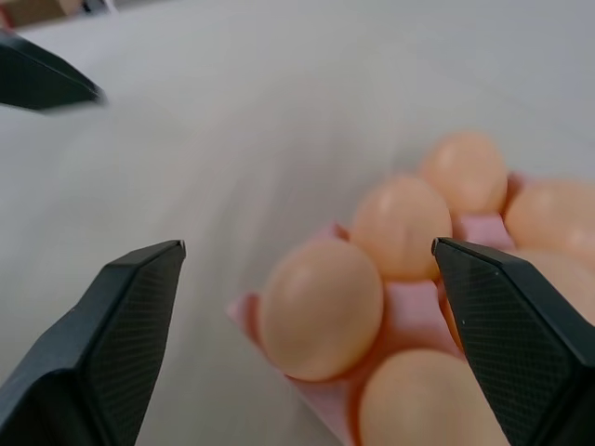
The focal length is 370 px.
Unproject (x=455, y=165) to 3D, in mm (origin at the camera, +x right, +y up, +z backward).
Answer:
(69, 24, -156)

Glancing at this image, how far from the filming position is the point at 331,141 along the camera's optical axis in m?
0.237

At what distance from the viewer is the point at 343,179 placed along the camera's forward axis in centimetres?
21.0

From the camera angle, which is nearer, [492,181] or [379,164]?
[492,181]

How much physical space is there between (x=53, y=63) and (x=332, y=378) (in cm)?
16.8

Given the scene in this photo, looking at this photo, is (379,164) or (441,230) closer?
(441,230)

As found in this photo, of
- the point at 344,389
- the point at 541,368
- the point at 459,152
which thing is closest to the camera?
the point at 541,368

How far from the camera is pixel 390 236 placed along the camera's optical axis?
13.2 cm

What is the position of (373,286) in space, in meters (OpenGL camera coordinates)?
(0.026, -0.021, -0.118)

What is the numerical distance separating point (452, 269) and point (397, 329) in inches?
1.18

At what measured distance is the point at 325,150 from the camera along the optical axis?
0.759ft

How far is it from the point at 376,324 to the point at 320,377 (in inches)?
0.93

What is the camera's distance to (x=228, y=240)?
0.189 m

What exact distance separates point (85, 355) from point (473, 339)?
0.254 feet

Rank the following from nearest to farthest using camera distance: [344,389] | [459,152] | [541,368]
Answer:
1. [541,368]
2. [344,389]
3. [459,152]

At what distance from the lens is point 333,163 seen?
0.727 feet

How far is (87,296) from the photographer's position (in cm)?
6.5

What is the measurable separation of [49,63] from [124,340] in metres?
0.144

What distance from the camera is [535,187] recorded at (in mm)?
143

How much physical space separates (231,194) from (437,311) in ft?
0.439

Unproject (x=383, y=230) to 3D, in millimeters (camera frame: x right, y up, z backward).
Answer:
(33, -3, -133)

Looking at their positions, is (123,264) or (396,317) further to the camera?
(396,317)

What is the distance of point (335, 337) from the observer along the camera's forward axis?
10.9 centimetres
